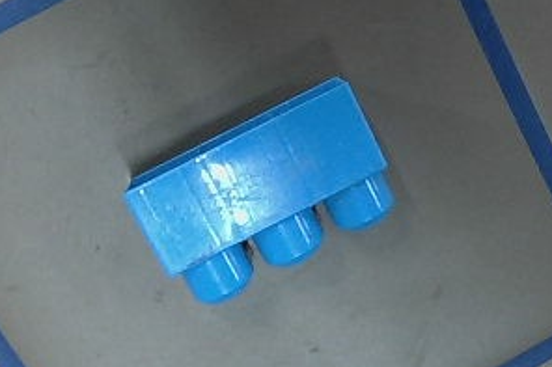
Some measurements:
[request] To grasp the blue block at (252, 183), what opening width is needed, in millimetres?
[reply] 57 millimetres
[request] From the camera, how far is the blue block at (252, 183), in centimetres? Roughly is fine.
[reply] 33 centimetres
